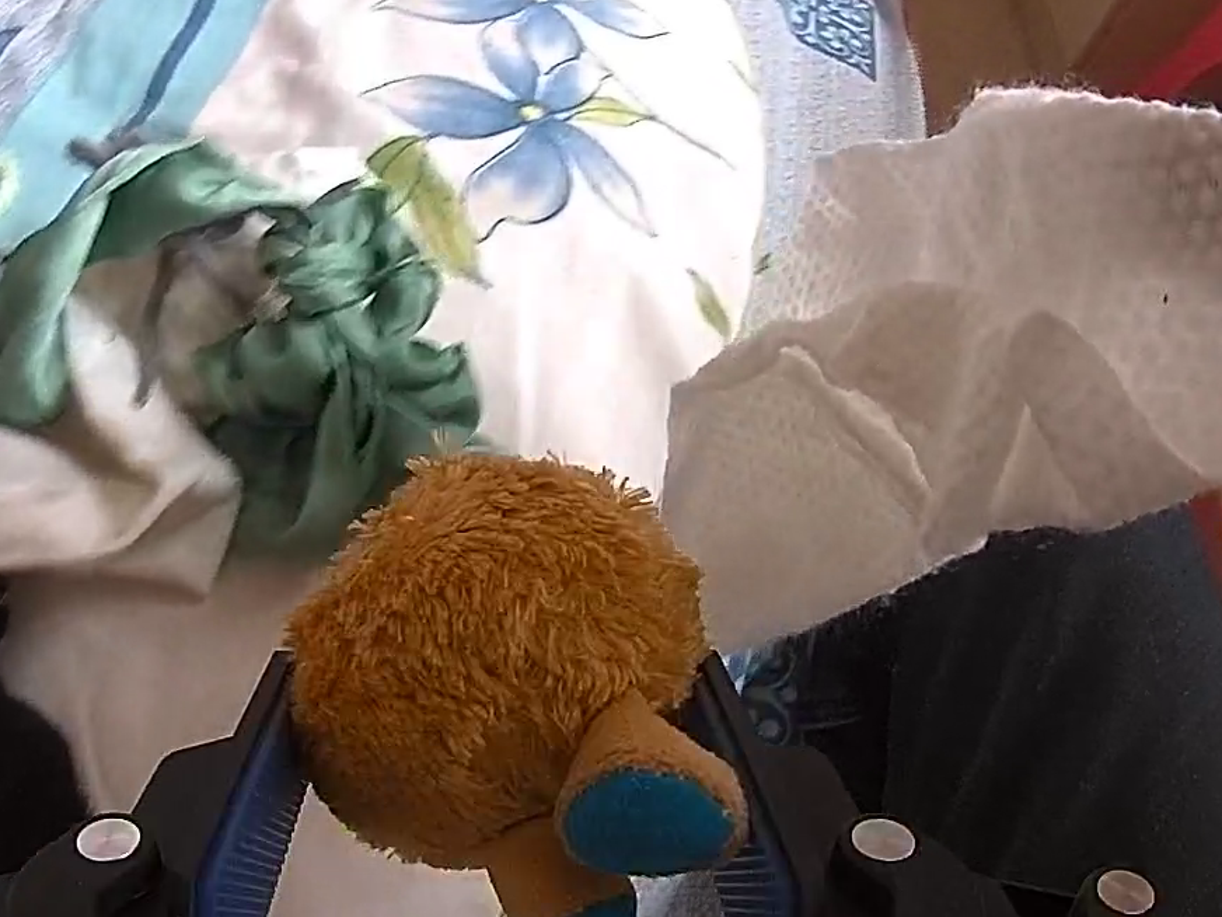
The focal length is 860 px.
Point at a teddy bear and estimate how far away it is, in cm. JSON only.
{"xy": [499, 644], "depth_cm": 9.5}
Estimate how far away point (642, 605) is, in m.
0.102
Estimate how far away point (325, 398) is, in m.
0.219
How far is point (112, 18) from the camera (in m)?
0.361
